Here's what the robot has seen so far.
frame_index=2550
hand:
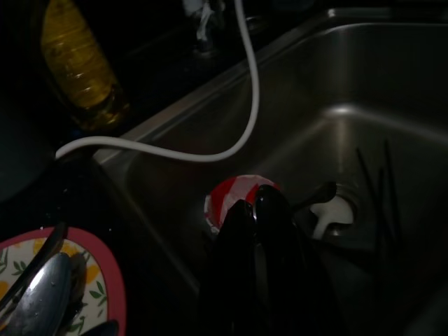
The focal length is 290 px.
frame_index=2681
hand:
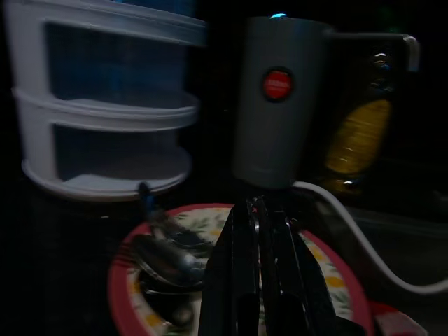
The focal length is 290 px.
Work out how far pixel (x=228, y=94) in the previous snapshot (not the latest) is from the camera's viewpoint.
approximately 46.5 centimeters

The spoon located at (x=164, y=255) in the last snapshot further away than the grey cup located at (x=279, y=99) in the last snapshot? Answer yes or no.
no

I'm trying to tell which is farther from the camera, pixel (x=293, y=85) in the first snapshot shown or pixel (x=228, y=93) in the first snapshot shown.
pixel (x=293, y=85) in the first snapshot shown

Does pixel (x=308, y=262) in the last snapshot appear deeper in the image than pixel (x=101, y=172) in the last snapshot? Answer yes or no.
no

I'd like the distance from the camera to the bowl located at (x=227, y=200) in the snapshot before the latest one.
approximately 48.9 centimeters

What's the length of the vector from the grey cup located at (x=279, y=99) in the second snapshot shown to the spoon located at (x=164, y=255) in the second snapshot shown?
approximately 26.7 centimeters

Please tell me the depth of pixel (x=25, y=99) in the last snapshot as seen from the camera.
approximately 31.5 centimeters

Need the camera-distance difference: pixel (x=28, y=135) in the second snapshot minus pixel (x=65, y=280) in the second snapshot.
approximately 10.0 centimeters

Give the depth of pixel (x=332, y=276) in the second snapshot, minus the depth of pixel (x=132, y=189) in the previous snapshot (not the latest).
-9.4 centimeters

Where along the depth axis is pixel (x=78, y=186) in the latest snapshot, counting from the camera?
approximately 35.0 centimeters

